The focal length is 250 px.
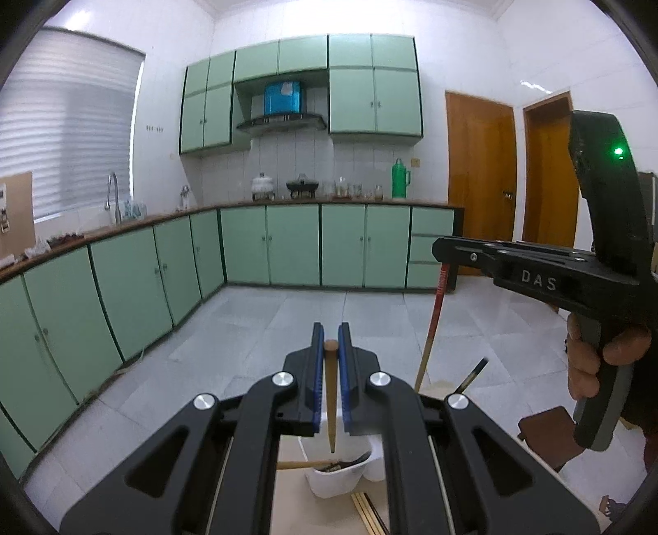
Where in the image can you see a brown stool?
(543, 428)

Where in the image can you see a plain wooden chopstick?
(330, 403)

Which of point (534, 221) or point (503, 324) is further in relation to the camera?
point (534, 221)

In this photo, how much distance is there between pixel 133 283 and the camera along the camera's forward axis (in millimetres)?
1123

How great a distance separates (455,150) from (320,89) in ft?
4.983

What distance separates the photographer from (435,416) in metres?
0.065

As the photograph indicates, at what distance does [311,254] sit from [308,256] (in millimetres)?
24

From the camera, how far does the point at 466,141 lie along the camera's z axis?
2106mm

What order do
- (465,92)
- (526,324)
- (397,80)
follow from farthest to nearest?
(465,92), (397,80), (526,324)

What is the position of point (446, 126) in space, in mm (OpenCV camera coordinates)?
(1180, -1470, 2089)

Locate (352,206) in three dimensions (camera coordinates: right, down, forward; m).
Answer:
(0.173, -0.500, 1.951)

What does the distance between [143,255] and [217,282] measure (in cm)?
98.8

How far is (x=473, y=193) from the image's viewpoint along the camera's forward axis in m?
2.271

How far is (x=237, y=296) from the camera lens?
208.9 centimetres

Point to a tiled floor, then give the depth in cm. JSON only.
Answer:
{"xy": [267, 321], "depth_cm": 170.1}

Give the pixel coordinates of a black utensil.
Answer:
(473, 373)

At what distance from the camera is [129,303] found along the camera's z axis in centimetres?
108.9

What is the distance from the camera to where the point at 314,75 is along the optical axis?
1800mm

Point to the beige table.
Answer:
(295, 515)

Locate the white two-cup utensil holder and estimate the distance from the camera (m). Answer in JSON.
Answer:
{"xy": [335, 480], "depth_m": 0.191}

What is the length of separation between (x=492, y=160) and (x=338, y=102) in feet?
5.659

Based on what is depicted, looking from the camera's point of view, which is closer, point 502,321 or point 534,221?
point 502,321

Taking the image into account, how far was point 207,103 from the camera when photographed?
73.63 inches
